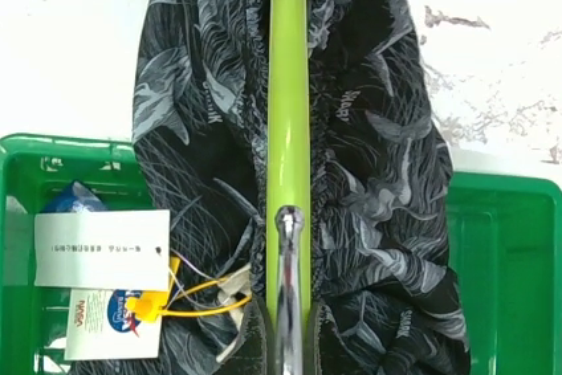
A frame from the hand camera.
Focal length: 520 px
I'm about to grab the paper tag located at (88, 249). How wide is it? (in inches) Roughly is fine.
2
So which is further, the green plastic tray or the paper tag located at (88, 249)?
green plastic tray
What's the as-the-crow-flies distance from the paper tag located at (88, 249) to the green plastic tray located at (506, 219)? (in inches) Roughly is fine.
12
